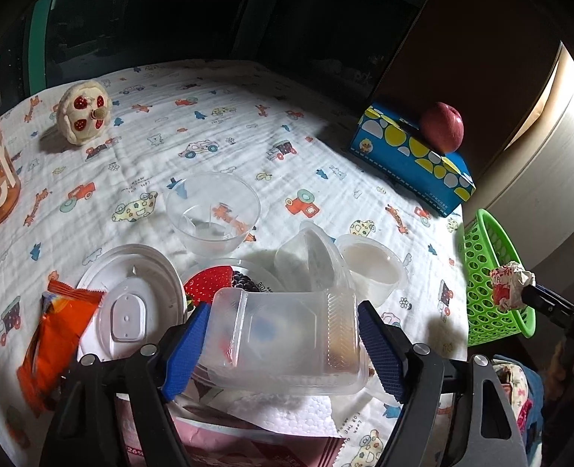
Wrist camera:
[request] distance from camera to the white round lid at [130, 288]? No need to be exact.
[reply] 13 cm or so.
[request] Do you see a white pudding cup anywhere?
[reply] yes
